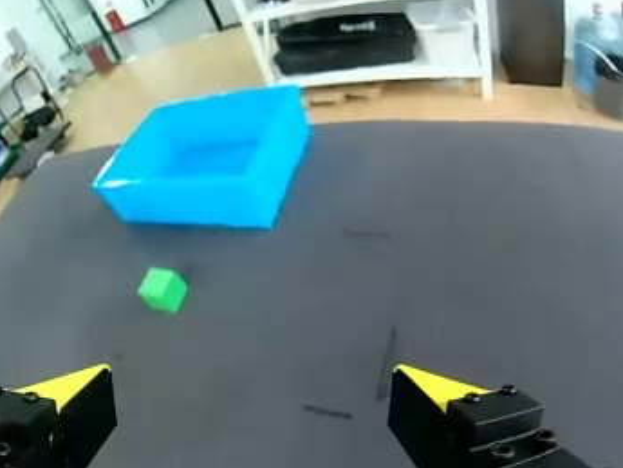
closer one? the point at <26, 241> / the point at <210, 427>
the point at <210, 427>
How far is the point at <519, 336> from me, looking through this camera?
247mm
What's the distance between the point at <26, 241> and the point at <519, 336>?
682mm
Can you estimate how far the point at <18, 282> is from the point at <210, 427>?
404mm
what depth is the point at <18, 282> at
440mm
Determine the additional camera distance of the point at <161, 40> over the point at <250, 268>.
3172mm
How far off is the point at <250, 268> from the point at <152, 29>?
4163mm
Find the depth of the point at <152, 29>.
3460mm
